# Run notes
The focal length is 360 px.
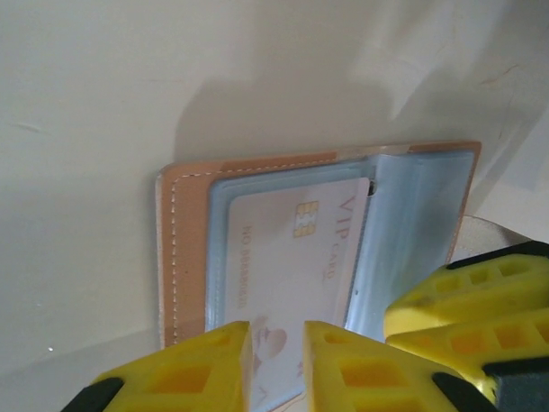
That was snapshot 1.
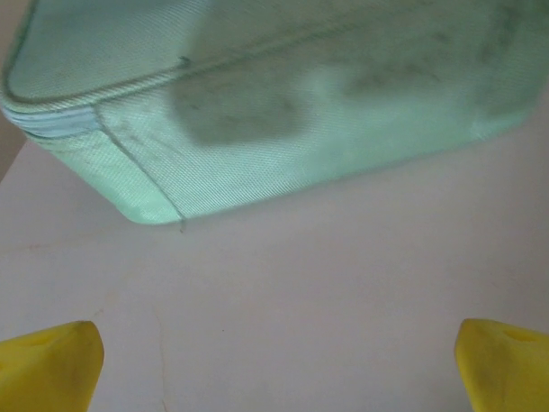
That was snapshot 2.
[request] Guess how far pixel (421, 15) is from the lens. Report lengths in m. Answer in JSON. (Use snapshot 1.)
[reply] {"answer_m": 0.122}
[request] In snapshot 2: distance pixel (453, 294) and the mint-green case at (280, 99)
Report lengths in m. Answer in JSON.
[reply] {"answer_m": 0.109}
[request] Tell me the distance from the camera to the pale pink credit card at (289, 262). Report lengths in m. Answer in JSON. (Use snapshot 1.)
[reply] {"answer_m": 0.115}
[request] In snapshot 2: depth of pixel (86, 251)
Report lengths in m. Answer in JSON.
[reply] {"answer_m": 0.208}
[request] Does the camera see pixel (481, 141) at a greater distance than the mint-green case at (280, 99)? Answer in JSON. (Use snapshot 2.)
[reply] {"answer": true}
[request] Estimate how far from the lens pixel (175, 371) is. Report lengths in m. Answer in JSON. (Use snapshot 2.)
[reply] {"answer_m": 0.161}
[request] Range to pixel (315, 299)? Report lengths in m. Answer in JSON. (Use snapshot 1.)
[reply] {"answer_m": 0.130}
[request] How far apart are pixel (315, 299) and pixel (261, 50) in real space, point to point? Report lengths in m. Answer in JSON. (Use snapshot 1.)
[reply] {"answer_m": 0.086}
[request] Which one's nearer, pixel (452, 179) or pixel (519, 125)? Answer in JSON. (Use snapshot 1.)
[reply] {"answer": "pixel (452, 179)"}
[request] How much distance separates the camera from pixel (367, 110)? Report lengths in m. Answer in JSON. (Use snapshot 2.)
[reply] {"answer_m": 0.149}
